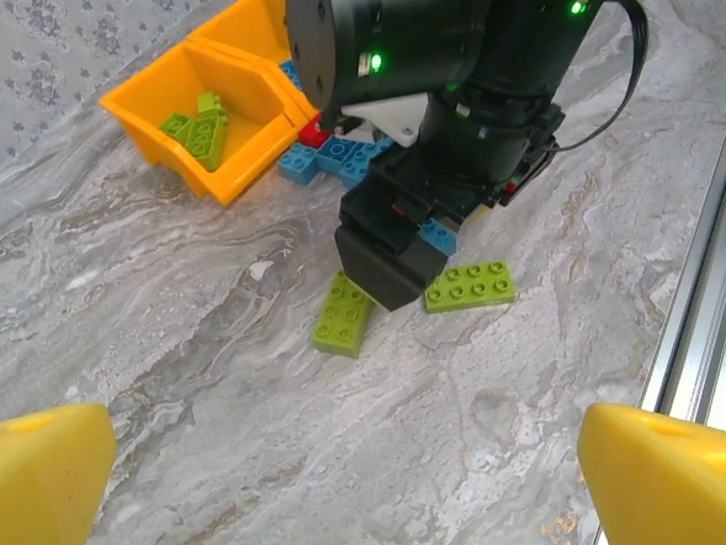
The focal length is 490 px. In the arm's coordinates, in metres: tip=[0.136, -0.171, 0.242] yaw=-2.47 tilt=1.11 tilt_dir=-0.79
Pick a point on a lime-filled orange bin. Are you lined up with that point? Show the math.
Lime-filled orange bin: pixel (245, 163)
Going straight down, the gripper lands: below the image
Error right in the image: about -0.133 m
Error up in the image: about 0.305 m
Image right, in the arm's axes = (cos(yaw), sin(yaw)) = (cos(-2.47), sin(-2.47)) = (-0.783, -0.622)
Image up, in the arm's axes = (-sin(yaw), cos(yaw)) = (0.622, -0.783)
Move = error right * image right + error up * image up = -0.133 * (-0.783, -0.622) + 0.305 * (0.622, -0.783) = (0.294, -0.156) m
Goal = tip + move = (0.136, -0.171) + (0.294, -0.156) = (0.430, -0.327) m
Distance to move = sqrt(0.294^2 + (-0.156)^2) = 0.333 m
Lined up (within 0.02 m)? 0.333 >= 0.02, so no
